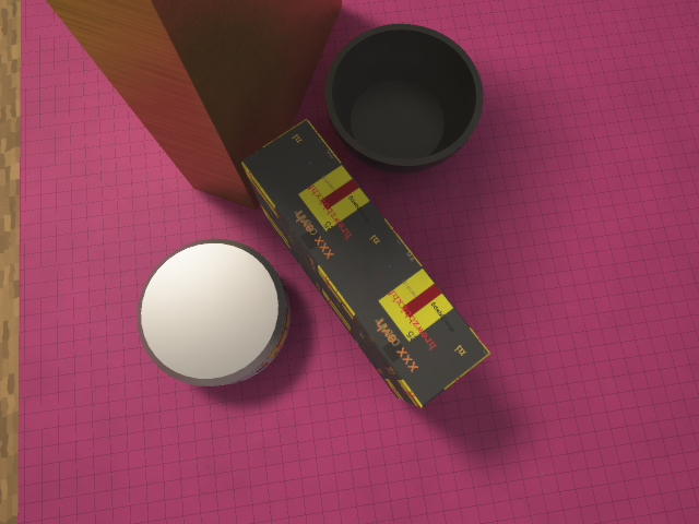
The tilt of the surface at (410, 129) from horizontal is 0 deg.
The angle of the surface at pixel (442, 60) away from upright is 13 deg.
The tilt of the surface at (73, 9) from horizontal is 90 deg.
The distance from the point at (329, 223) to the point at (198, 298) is 10.1 centimetres.
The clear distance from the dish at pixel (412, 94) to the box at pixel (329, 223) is 2.6 centimetres.
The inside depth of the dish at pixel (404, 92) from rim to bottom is 3.6 centimetres.
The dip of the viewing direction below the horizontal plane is 77 deg.
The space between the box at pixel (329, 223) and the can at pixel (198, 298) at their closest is 1.5 centimetres.
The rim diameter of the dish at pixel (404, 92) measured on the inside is 9.1 centimetres.
